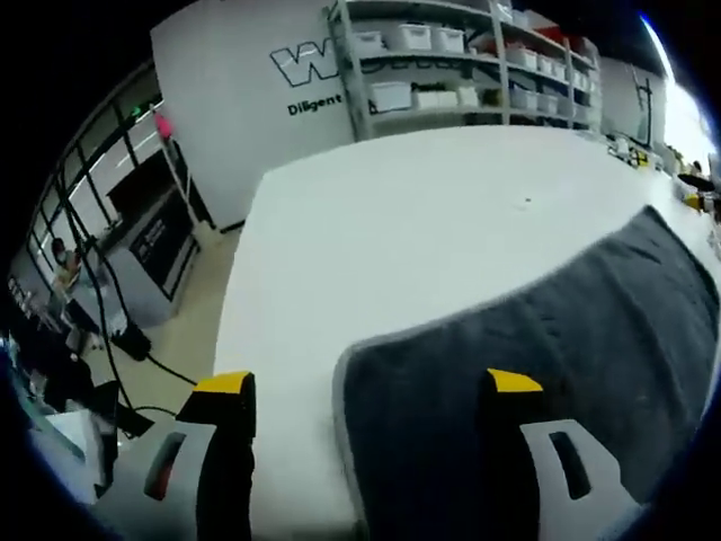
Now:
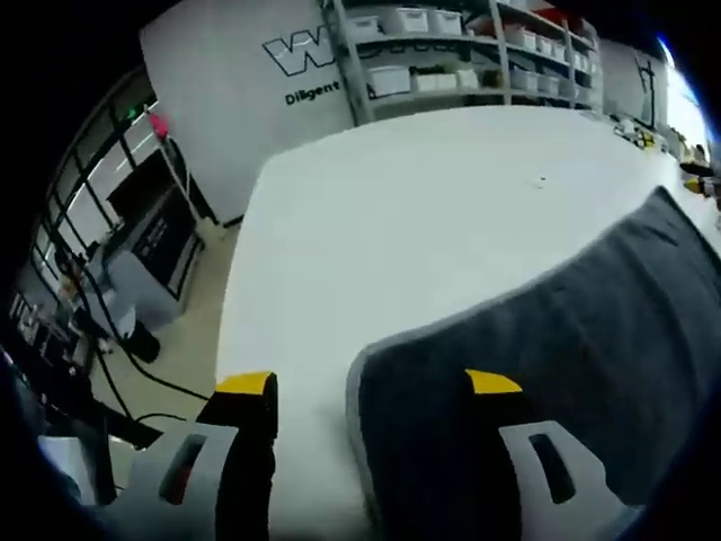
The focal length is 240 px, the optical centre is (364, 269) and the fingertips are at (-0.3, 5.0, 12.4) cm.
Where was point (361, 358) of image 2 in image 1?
[346, 356]
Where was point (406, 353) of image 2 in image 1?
[383, 353]
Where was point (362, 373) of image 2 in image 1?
[347, 370]
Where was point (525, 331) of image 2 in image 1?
[492, 342]
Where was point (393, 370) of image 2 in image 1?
[372, 368]
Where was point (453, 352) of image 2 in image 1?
[424, 355]
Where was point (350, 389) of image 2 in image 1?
[336, 386]
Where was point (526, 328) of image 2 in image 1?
[493, 339]
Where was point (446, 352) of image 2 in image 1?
[418, 355]
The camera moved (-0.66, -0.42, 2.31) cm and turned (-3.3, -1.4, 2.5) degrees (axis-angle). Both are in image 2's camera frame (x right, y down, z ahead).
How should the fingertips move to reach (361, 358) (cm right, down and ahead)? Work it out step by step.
Match in image 1: (346, 356)
Lens distortion: small
Corrected for the turn = (346, 356) rotated by (3.3, 1.4, -2.5) degrees = (356, 341)
Disparity in y = 341 - 358 = -17 px
Pixels from centre = 341 - 269 = 72 px
Depth = (focal length * move down - pixels from centre * move ahead) / disparity = (240 * (-0.42) - 72 * 2.31) / (-17) = (-100.8 - 166.32) / (-17) = -267.12 / (-17) = 15.7 cm
Right of the camera ≈ -0.3 cm
Down from the camera ≈ 6.2 cm
From the fingertips = (right, down, depth) - fingertips = (-0.3, 6.2, 15.7) - (-0.3, 5.0, 12.4) = (0.0, 1.2, 3.3) cm
Between the fingers? no
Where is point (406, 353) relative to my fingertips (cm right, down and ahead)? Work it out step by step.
Match in image 1: (383, 353)
Lens distortion: small
Corrected for the turn = (383, 353) rotated by (3.3, 1.4, -2.5) degrees = (392, 337)
Disparity in y = 337 - 353 = -16 px
Pixels from centre = 337 - 269 = 68 px
Depth = (focal length * move down - pixels from centre * move ahead) / disparity = (240 * (-0.42) - 68 * 2.31) / (-16) = (-100.8 - 157.08) / (-16) = -257.88 / (-16) = 16.1 cm
Right of the camera ≈ 2.9 cm
Down from the camera ≈ 6.0 cm
From the fingertips = (right, down, depth) - fingertips = (2.9, 6.0, 16.1) - (-0.3, 5.0, 12.4) = (3.2, 1.0, 3.7) cm
Between the fingers? no
